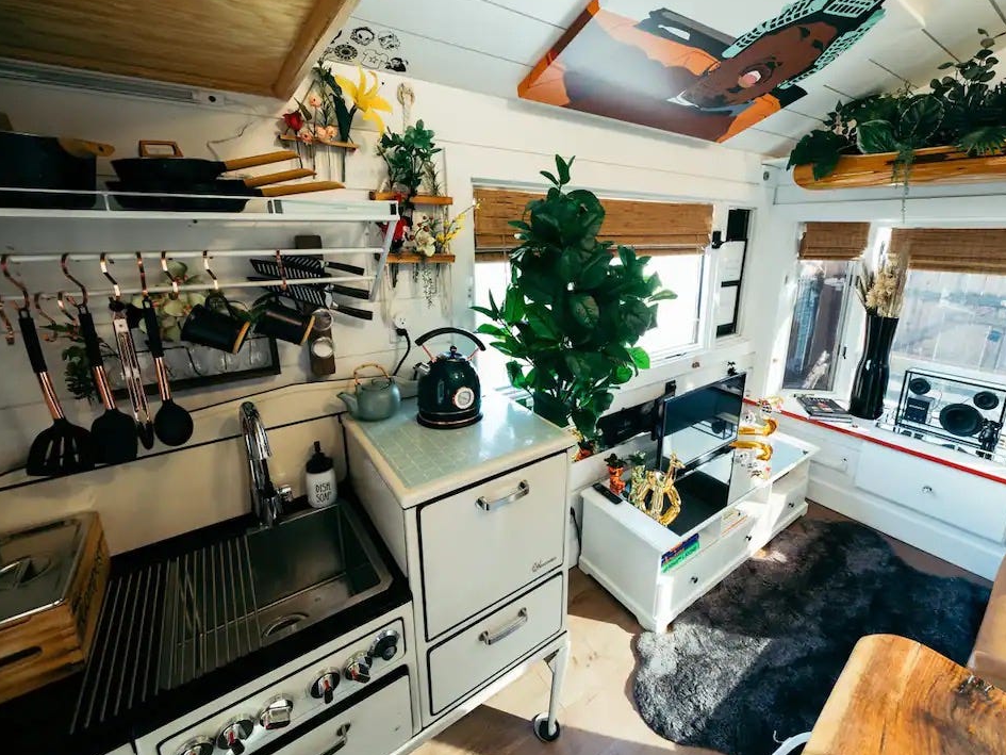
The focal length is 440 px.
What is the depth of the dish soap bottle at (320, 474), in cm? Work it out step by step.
Edge pixels: (317, 440), (323, 508)
True size ≈ 20.5 cm
Apparent size = √((323 − 317)² + (508 − 440)²) = 68 px
Depth = focal length × true size / apparent size = 440 × 20.5 / 68 = 132.6 cm
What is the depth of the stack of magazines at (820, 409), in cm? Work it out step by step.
Edge pixels: (795, 394), (851, 420)
True size ≈ 41.7 cm
Apparent size = √((851 − 795)² + (420 − 394)²) = 62 px
Depth = focal length × true size / apparent size = 440 × 41.7 / 62 = 295.9 cm
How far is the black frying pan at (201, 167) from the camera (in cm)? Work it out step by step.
Edge pixels: (114, 159), (293, 159)
True size ≈ 36.4 cm
Apparent size = 293 − 114 = 179 px
Depth = focal length × true size / apparent size = 440 × 36.4 / 179 = 89.5 cm
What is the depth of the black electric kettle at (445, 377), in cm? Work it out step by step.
Edge pixels: (450, 327), (450, 428)
True size ≈ 30.1 cm
Apparent size = 428 − 327 = 101 px
Depth = focal length × true size / apparent size = 440 × 30.1 / 101 = 131.1 cm
